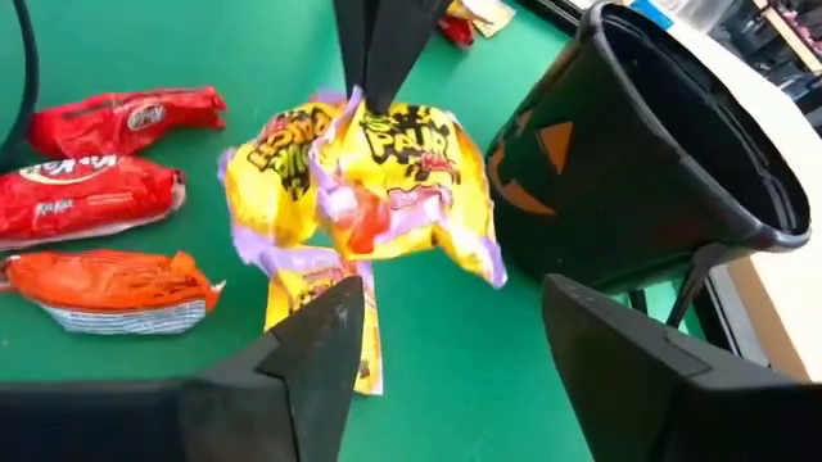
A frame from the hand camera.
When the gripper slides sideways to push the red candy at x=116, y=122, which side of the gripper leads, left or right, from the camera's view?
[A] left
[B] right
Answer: A
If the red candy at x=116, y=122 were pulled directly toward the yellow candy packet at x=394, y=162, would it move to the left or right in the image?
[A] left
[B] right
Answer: B
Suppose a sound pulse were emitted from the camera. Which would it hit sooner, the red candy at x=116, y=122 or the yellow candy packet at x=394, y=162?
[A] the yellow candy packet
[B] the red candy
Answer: A
